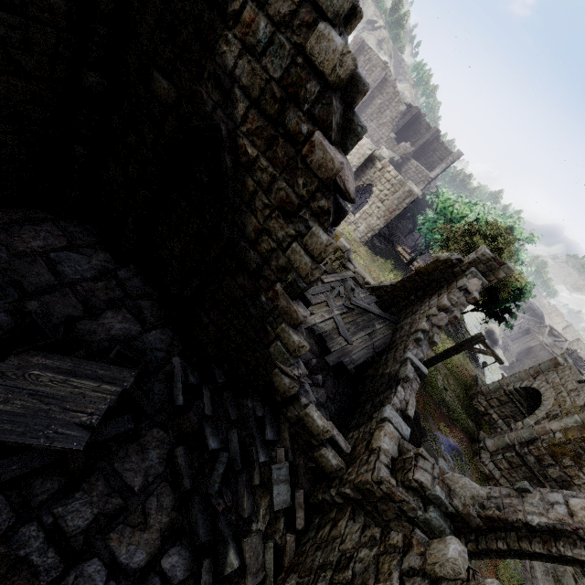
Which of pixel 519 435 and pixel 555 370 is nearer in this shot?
pixel 519 435

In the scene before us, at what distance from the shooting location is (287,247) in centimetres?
482

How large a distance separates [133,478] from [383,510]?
4.28 meters

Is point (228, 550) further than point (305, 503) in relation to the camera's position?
No

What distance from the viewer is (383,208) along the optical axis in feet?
79.2

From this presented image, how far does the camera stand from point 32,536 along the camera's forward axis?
381cm

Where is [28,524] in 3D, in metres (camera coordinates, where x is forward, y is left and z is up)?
(3.85, 3.47, -3.05)

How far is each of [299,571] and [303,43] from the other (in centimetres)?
793

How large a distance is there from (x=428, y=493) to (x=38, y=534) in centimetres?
569

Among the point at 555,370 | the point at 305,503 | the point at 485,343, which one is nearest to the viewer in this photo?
the point at 305,503

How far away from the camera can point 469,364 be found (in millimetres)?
26031

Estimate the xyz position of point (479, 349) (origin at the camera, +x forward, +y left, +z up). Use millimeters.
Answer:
(12156, -7769, -2374)

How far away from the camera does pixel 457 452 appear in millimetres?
14523

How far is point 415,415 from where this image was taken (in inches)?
471

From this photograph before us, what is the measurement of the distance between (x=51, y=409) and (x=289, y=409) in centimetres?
388

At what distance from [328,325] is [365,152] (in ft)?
59.6

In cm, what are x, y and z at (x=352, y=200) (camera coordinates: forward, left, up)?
(433, -89, 136)

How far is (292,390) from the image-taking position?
5.71 meters

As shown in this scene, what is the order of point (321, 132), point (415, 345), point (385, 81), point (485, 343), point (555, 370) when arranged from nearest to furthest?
point (321, 132) → point (415, 345) → point (485, 343) → point (555, 370) → point (385, 81)

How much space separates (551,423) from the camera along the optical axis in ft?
46.5

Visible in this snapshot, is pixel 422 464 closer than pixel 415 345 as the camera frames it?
Yes

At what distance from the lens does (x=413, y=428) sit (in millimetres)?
11641

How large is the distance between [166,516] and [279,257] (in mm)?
4611
